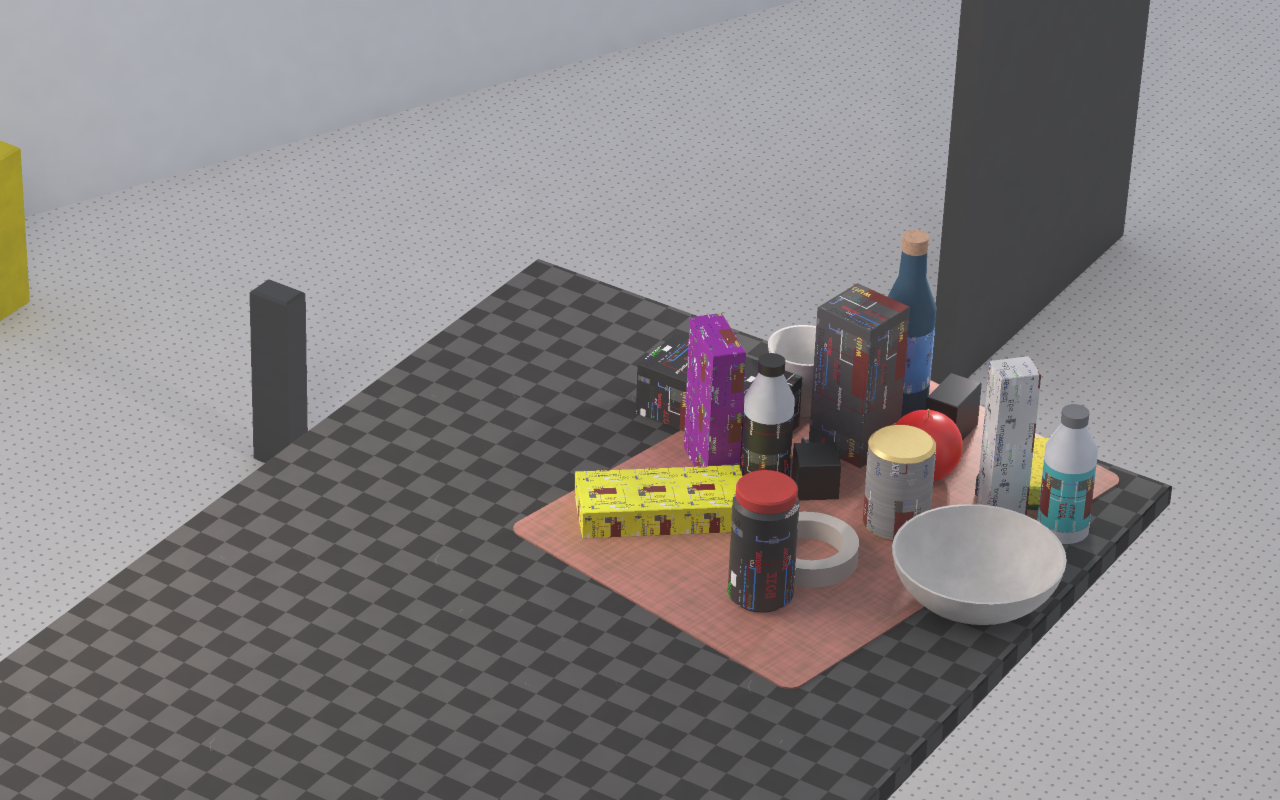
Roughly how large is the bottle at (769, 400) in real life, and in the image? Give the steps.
Real size ≈ 13.5 cm
Endpoints: (765, 469), (772, 353)
Size in the image = √((772 − 765)² + (469 − 353)²) = 116 px
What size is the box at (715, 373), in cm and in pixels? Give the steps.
Real size ≈ 16.9 cm
Endpoints: (711, 465), (718, 313)
Size in the image = √((718 − 711)² + (465 − 313)²) = 152 px
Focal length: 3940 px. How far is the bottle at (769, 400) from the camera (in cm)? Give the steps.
Depth = focal length × real size ÷ size in the image = 3940 × 13.5 ÷ 116 = 458.5 cm
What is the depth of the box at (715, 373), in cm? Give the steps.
Depth = focal length × real size ÷ size in the image = 3940 × 16.9 ÷ 152 = 438.1 cm
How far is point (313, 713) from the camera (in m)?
4.04
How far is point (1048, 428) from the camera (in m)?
6.12
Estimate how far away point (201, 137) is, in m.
6.69
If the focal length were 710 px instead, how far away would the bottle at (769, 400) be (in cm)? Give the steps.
Depth = focal length × real size ÷ size in the image = 710 × 13.5 ÷ 116 = 82.6 cm
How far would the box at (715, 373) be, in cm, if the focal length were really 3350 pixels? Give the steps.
Depth = focal length × real size ÷ size in the image = 3350 × 16.9 ÷ 152 = 372.5 cm
